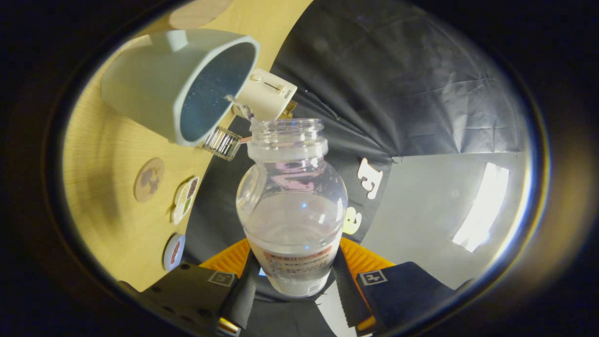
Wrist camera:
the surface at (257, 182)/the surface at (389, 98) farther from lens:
The surface at (389, 98).
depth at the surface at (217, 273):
6.2 centimeters.
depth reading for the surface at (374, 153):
128.4 centimeters.
